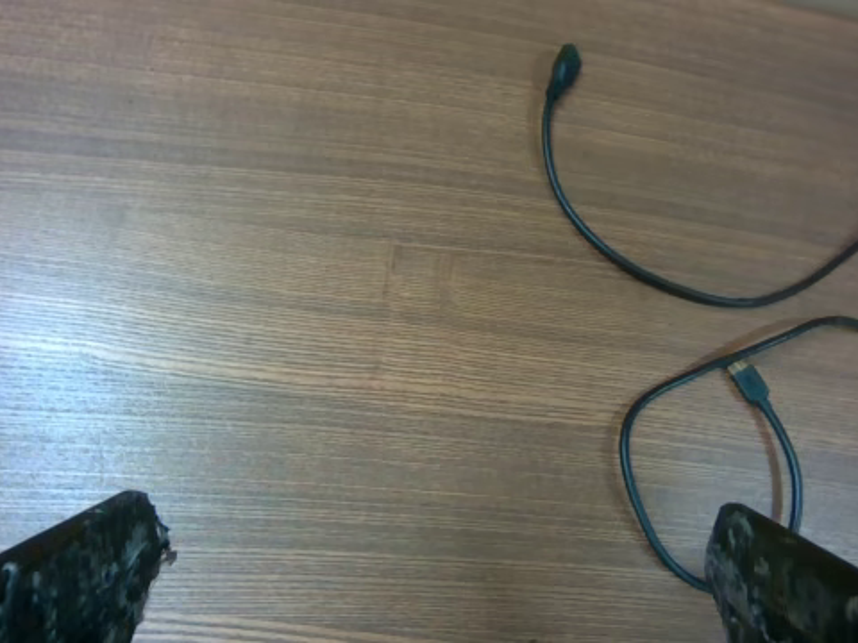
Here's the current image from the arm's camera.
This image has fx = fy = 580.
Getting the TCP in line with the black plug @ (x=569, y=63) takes 94 millimetres right and 57 millimetres up.
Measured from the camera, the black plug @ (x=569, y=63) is 423 millimetres away.
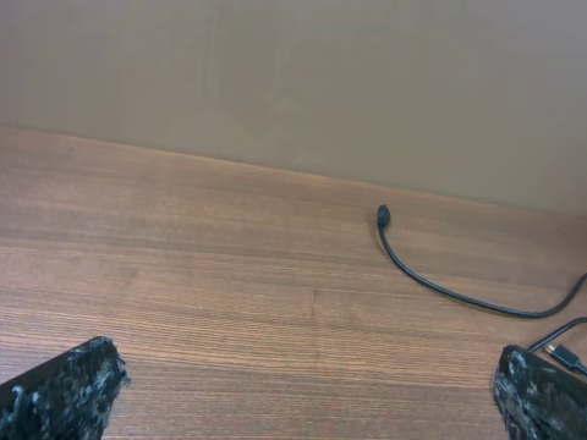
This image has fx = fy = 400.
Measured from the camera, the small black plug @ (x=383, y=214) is 532 millimetres away.
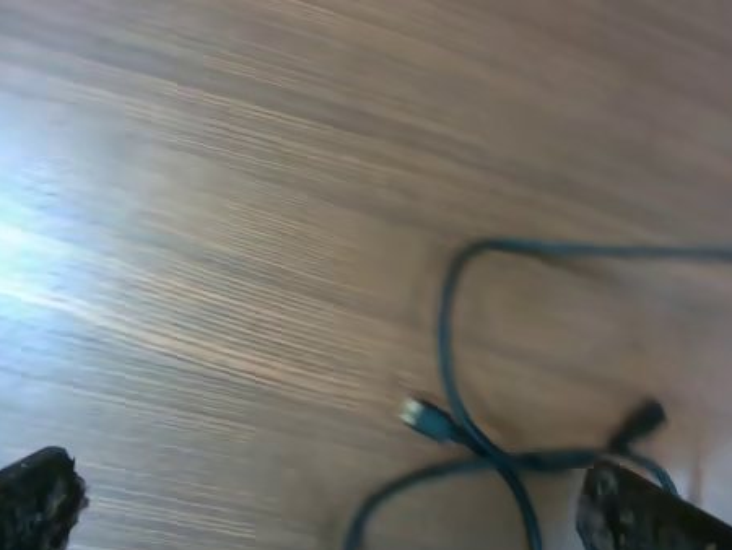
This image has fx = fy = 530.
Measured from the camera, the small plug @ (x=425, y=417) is 273 millimetres away.
